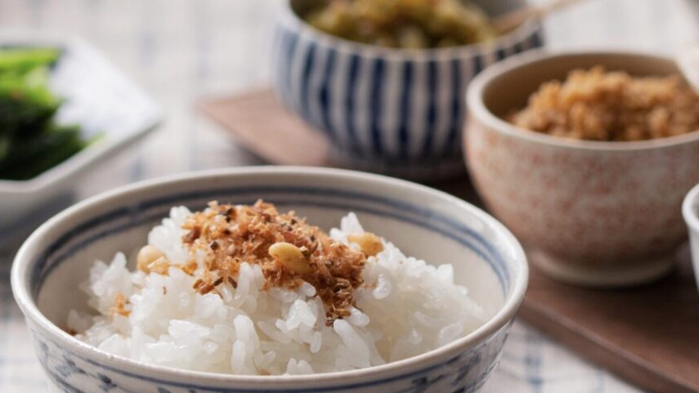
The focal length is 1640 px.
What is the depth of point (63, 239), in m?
0.412
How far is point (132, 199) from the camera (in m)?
0.429
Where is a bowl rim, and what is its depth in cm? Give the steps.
Pixel: (266, 383)
Edge pixels: (11, 279), (526, 287)
Size in pixels = sqrt((526 - 11)**2 + (287 - 279)**2) = 515 px
True size ~ 11.6 cm
Distance = focal length * true size / size in pixels = 1640 * 11.6 / 515 = 36.9 cm
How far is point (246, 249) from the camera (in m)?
0.388
